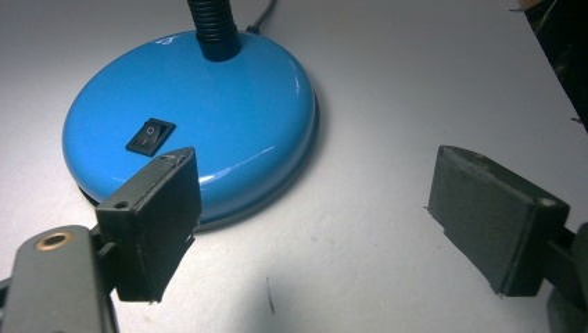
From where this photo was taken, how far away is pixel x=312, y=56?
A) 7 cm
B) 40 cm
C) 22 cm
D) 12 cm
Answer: C
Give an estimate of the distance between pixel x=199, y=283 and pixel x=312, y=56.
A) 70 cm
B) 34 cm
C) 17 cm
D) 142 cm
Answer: C
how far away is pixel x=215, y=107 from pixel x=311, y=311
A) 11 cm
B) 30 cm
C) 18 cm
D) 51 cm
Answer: A
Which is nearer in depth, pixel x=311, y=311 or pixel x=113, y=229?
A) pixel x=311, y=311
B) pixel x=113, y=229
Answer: B
